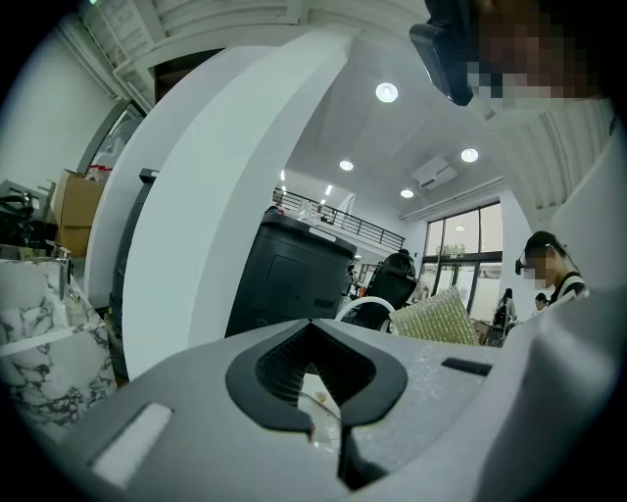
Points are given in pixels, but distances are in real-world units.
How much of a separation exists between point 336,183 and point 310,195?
51.23 inches

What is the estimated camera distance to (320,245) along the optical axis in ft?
2.292

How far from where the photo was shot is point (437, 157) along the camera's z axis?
3593mm

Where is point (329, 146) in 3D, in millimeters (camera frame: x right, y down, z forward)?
(709, -3994, 5149)

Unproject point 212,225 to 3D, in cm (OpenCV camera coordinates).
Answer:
(-17.6, -4.0, 23.1)

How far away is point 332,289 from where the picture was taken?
0.723m

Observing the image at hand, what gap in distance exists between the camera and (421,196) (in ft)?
18.855

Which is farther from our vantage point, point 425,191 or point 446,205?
point 425,191

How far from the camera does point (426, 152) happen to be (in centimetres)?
386.8

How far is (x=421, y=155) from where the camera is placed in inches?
160.45

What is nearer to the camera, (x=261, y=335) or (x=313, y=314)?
(x=261, y=335)

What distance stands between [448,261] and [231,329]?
23.044 feet

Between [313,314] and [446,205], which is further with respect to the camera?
[446,205]

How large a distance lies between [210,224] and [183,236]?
0.060 meters

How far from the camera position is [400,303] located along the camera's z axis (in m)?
1.021

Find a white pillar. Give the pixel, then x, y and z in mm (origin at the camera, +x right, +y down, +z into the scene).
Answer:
(196, 215), at (-211, -60, 228)

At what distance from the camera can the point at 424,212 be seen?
5.850 m

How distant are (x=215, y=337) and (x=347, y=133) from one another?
6.171 m
